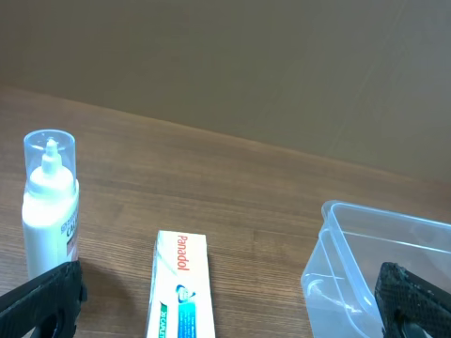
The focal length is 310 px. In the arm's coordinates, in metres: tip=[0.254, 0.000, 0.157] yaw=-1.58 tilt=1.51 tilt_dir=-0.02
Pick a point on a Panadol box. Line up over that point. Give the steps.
Panadol box: pixel (180, 287)
Going straight down, the gripper lands: below the image
Offset right in the image ≈ -0.008 m
Offset up in the image ≈ 0.107 m
Image right, in the arm's axes = (cos(yaw), sin(yaw)) = (cos(-1.58), sin(-1.58)) = (-0.009, -1.000)
Image up, in the arm's axes = (-sin(yaw), cos(yaw)) = (1.000, -0.009)
Move = offset right × image right + offset up × image up = -0.008 × (-0.009, -1.000) + 0.107 × (1.000, -0.009) = (0.107, 0.007) m
Goal = tip + move = (0.254, 0.000) + (0.107, 0.007) = (0.361, 0.007) m
Length of the move = √(0.107² + 0.007²) = 0.107 m
Lined up to begin with (within 0.02 m)? 0.107 ≥ 0.02, so no
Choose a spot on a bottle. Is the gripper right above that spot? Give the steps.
Bottle: pixel (50, 211)
Going straight down, the gripper lands: below the image
Offset right in the image ≈ -0.104 m
Offset up in the image ≈ 0.091 m
Image right, in the arm's axes = (cos(yaw), sin(yaw)) = (cos(-1.58), sin(-1.58)) = (-0.009, -1.000)
Image up, in the arm's axes = (-sin(yaw), cos(yaw)) = (1.000, -0.009)
Move = offset right × image right + offset up × image up = -0.104 × (-0.009, -1.000) + 0.091 × (1.000, -0.009) = (0.092, 0.103) m
Goal = tip + move = (0.254, 0.000) + (0.092, 0.103) = (0.346, 0.103) m
Length of the move = √(0.092² + 0.103²) = 0.138 m
Lined up (within 0.02 m)? 0.138 ≥ 0.02, so no
